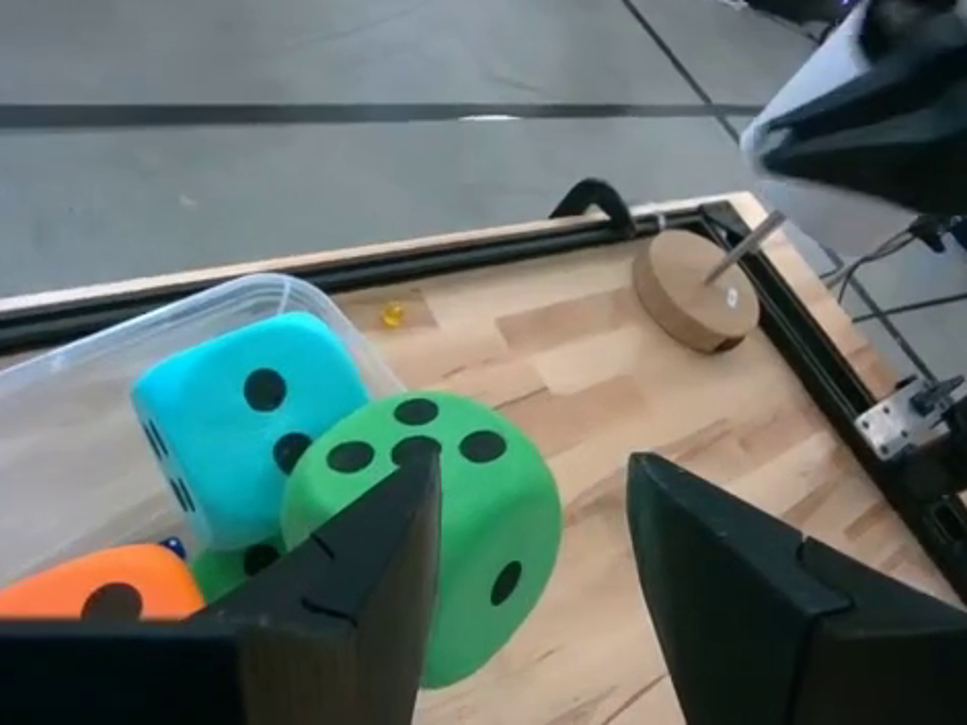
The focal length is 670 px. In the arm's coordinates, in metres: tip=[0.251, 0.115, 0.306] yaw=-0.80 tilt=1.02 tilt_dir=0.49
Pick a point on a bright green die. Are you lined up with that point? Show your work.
Bright green die: at (417, 426)
Going straight down, the gripper lands at: (250, 715)
Offset right in the image: about 0.017 m
Offset up in the image: about 0.075 m
Image right, in the arm's axes = (cos(yaw), sin(yaw)) = (cos(-0.80), sin(-0.80)) = (0.697, -0.717)
Image up, in the arm's axes = (-sin(yaw), cos(yaw)) = (0.717, 0.697)
Move = offset right * image right + offset up * image up = 0.017 * (0.697, -0.717) + 0.075 * (0.717, 0.697) = (0.066, 0.040) m
Target = tip + move = (0.251, 0.115) + (0.066, 0.040) = (0.317, 0.155) m
Length of the move = sqrt(0.066^2 + 0.040^2) = 0.077 m
Lined up (within 0.02 m)? 0.077 >= 0.02, so no
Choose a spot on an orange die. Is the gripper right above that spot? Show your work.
Orange die: at (130, 582)
Going straight down, the gripper lands at: (250, 715)
Offset right in the image: about -0.066 m
Offset up in the image: about 0.018 m
Image right, in the arm's axes = (cos(yaw), sin(yaw)) = (cos(-0.80), sin(-0.80)) = (0.697, -0.717)
Image up, in the arm's axes = (-sin(yaw), cos(yaw)) = (0.717, 0.697)
Move = offset right * image right + offset up * image up = -0.066 * (0.697, -0.717) + 0.018 * (0.717, 0.697) = (-0.033, 0.060) m
Target = tip + move = (0.251, 0.115) + (-0.033, 0.060) = (0.218, 0.175) m
Length of the move = sqrt((-0.033)^2 + 0.060^2) = 0.068 m
Lined up (within 0.02 m)? 0.068 >= 0.02, so no
